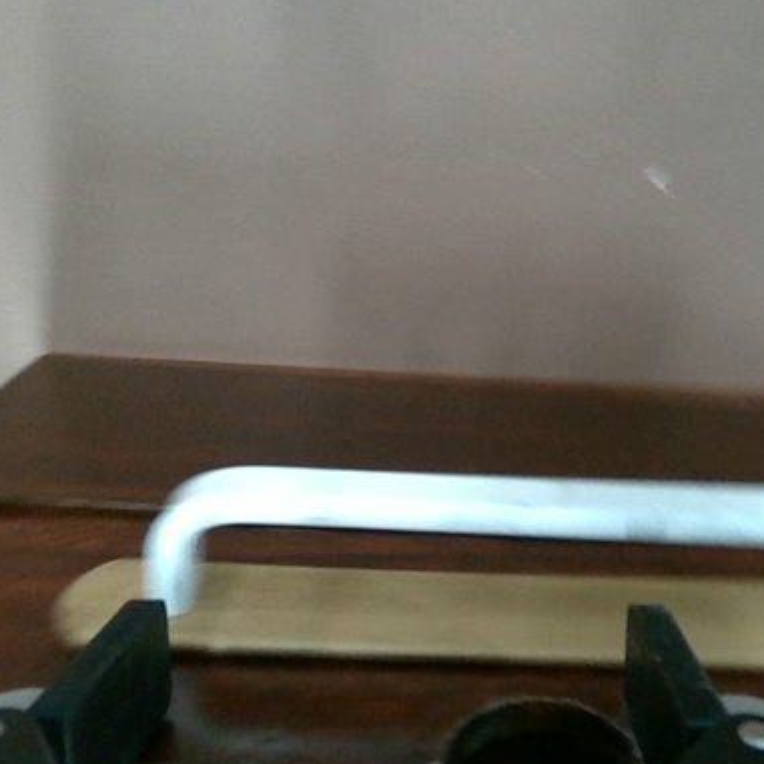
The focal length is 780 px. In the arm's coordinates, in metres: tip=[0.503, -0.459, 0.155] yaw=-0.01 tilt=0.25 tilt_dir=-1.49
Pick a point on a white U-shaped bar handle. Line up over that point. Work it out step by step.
White U-shaped bar handle: pixel (528, 514)
Spot straight below the gripper: (399, 592)
Gap right in the picture ≈ 0.029 m
Gap up in the picture ≈ 0.026 m
Picture right, in the arm's axes = (cos(yaw), sin(yaw)) = (cos(-0.01), sin(-0.01)) = (1.000, -0.010)
Picture up, in the arm's axes = (-sin(yaw), cos(yaw)) = (0.010, 1.000)
Move = gap right * picture right + gap up * picture up = 0.029 * (1.000, -0.010) + 0.026 * (0.010, 1.000) = (0.029, 0.026) m
New position = tip + move = (0.503, -0.459) + (0.029, 0.026) = (0.532, -0.433) m
Length of the move = sqrt(0.029^2 + 0.026^2) = 0.039 m
Lined up already (within 0.02 m)? 0.039 >= 0.02, so no
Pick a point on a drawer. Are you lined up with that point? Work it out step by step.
Drawer: pixel (502, 614)
Spot straight below the gripper: (399, 592)
Gap right in the picture ≈ 0.024 m
Gap up in the picture ≈ -0.005 m
Picture right, in the arm's axes = (cos(yaw), sin(yaw)) = (cos(-0.01), sin(-0.01)) = (1.000, -0.010)
Picture up, in the arm's axes = (-sin(yaw), cos(yaw)) = (0.010, 1.000)
Move = gap right * picture right + gap up * picture up = 0.024 * (1.000, -0.010) + (-0.005) * (0.010, 1.000) = (0.024, -0.005) m
New position = tip + move = (0.503, -0.459) + (0.024, -0.005) = (0.527, -0.464) m
Length of the move = sqrt(0.024^2 + (-0.005)^2) = 0.025 m
Lined up (within 0.02 m)? 0.025 >= 0.02, so no
